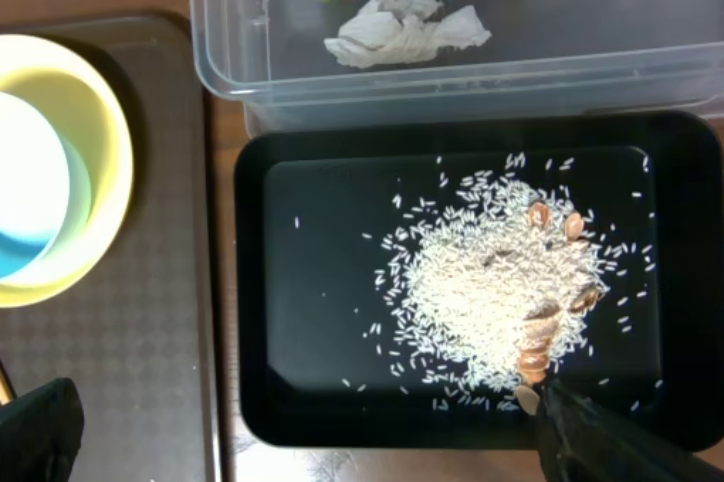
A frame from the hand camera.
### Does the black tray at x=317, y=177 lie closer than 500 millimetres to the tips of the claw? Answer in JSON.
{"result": true}

